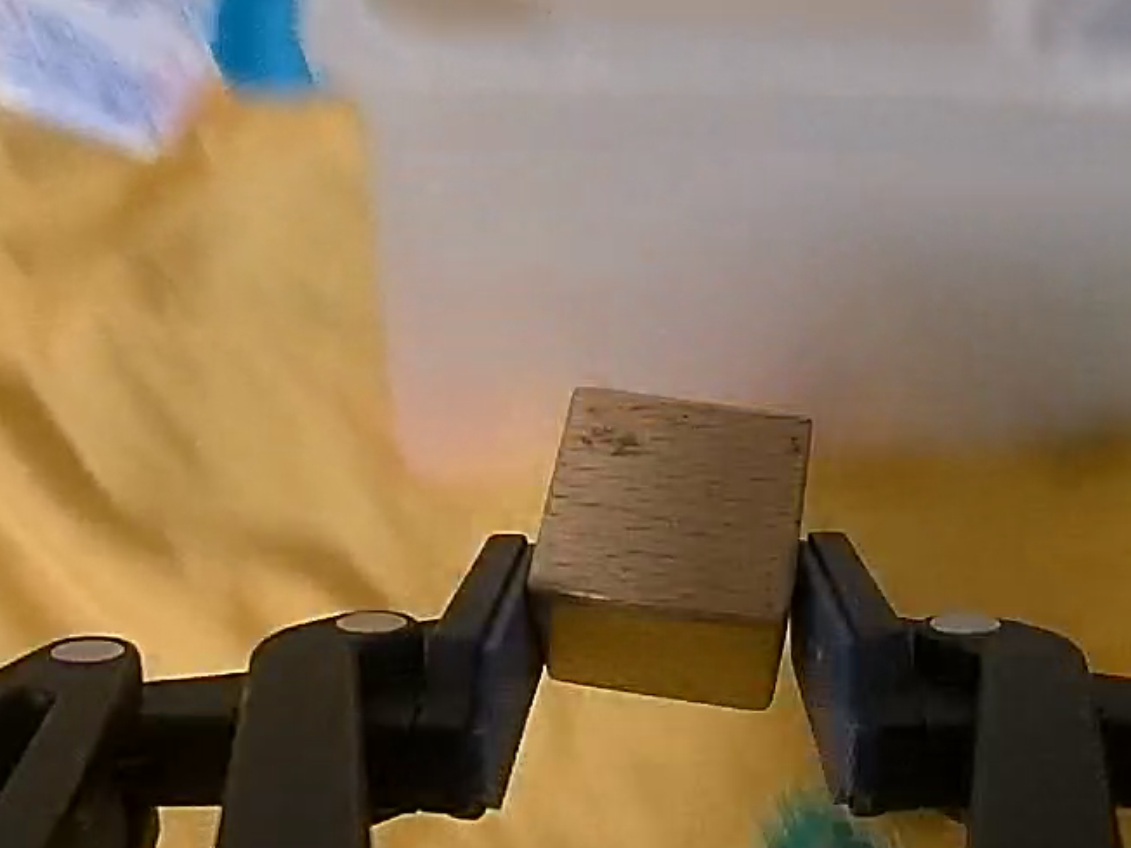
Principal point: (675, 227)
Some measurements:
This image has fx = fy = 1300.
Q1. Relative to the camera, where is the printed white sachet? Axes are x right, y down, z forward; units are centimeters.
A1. (-21.7, -7.9, 41.9)

